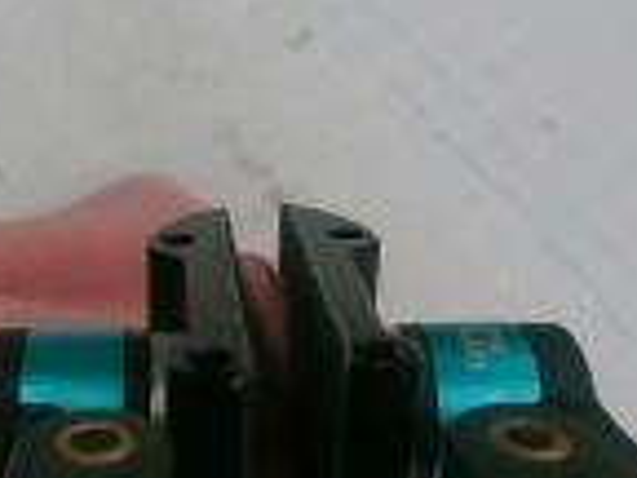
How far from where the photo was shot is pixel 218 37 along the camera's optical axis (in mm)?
218

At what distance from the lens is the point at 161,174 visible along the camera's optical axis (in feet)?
0.636

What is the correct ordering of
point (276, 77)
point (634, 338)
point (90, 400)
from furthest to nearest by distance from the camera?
point (276, 77)
point (634, 338)
point (90, 400)

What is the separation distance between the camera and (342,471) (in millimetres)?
84

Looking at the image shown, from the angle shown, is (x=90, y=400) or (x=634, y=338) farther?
(x=634, y=338)

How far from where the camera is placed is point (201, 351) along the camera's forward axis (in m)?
0.083

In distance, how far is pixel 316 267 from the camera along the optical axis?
0.321 feet

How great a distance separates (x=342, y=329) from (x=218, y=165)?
0.117m

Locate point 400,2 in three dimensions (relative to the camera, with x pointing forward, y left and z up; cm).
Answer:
(23.2, -1.8, 5.4)

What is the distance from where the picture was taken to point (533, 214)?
202mm

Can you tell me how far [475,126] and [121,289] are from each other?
0.086 m

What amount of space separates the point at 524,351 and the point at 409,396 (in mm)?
12

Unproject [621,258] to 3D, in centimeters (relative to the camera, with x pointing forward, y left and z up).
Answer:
(19.9, -5.8, -0.4)

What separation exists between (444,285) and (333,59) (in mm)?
60

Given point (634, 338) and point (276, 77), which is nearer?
point (634, 338)

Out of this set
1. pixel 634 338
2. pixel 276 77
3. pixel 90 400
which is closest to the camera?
pixel 90 400

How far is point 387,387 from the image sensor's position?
0.270ft

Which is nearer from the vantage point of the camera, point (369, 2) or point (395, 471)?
point (395, 471)

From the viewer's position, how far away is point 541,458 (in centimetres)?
7.2

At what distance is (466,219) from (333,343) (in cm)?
11.7

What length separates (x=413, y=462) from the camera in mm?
85

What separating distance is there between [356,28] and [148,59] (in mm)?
48

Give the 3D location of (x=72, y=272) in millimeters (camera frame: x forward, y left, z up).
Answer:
(170, 45, -6)
